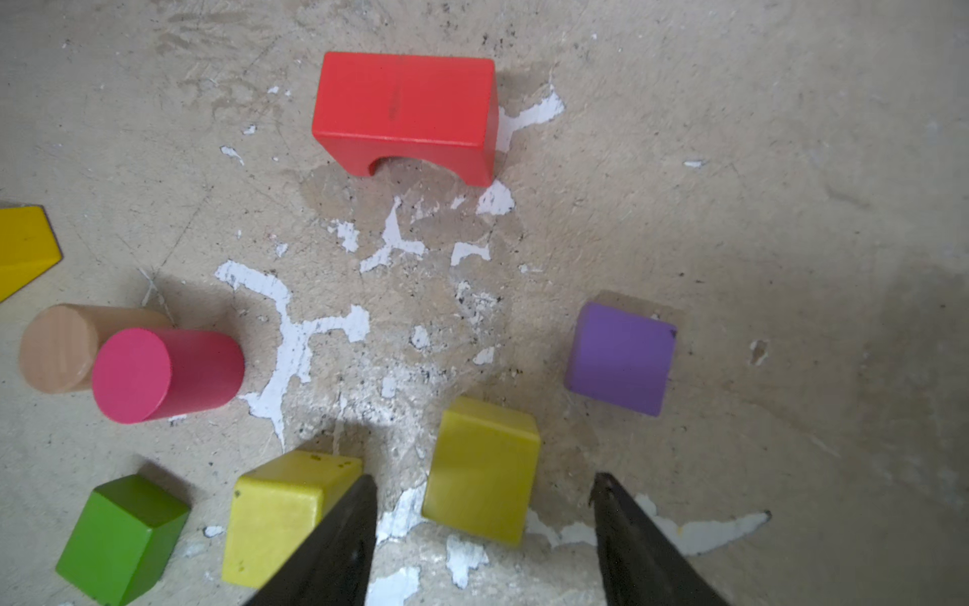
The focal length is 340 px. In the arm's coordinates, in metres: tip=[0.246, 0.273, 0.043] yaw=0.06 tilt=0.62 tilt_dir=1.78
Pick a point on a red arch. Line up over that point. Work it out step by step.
Red arch: pixel (402, 113)
Where the gripper would land: (482, 485)
Gap right in the image ≈ -0.026 m
Gap up in the image ≈ 0.111 m
Image right, in the arm's axes = (cos(yaw), sin(yaw)) = (cos(0.06), sin(0.06)) = (0.998, 0.060)
Image up, in the arm's axes = (-sin(yaw), cos(yaw)) = (-0.060, 0.998)
Move = gap right × image right + gap up × image up = -0.026 × (0.998, 0.060) + 0.111 × (-0.060, 0.998) = (-0.033, 0.109) m
New position = tip + move = (0.246, 0.273) + (-0.033, 0.109) = (0.213, 0.382) m
Distance to move = √((-0.033)² + 0.109²) = 0.114 m
Lined up before moving (within 0.02 m)? 0.114 ≥ 0.02, so no
